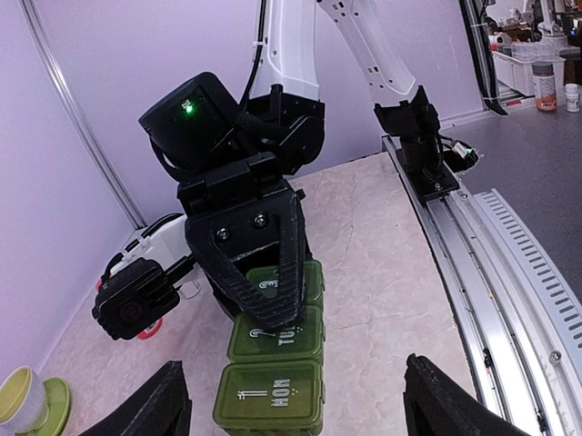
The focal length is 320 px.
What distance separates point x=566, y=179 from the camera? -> Roughly 35.4 centimetres.
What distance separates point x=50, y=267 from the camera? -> Roughly 57.7 centimetres.
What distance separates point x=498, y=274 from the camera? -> Roughly 29.4 centimetres.
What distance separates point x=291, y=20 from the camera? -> Roughly 26.5 centimetres.
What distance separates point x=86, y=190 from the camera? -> Roughly 74.2 centimetres.
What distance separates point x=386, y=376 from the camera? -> Roughly 26.2 centimetres.
